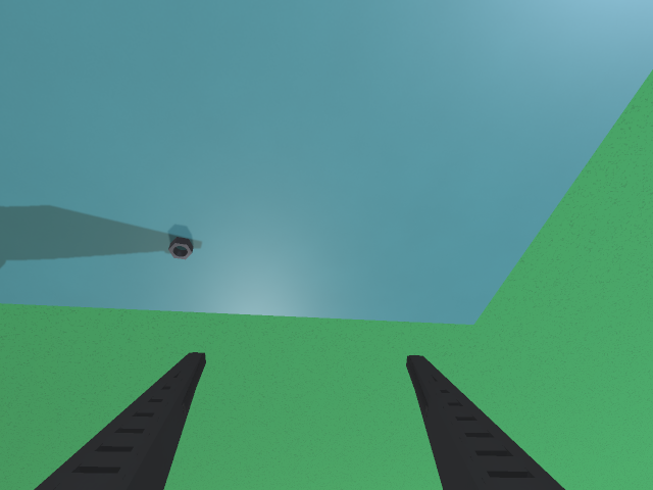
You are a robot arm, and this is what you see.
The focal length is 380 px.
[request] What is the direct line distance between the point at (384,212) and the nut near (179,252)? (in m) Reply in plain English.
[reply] Straight-line distance, the point at (384,212) to the nut near (179,252): 0.103 metres.
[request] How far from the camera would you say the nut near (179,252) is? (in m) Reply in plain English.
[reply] Relative to the camera, the nut near (179,252) sits at a depth of 0.184 metres.
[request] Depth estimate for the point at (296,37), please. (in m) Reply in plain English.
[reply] The range from the camera to the point at (296,37) is 0.134 metres.
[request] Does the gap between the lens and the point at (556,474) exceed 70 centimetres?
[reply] Nope
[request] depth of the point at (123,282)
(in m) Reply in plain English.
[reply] The point at (123,282) is at a depth of 0.194 metres.
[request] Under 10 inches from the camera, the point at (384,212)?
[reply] Yep
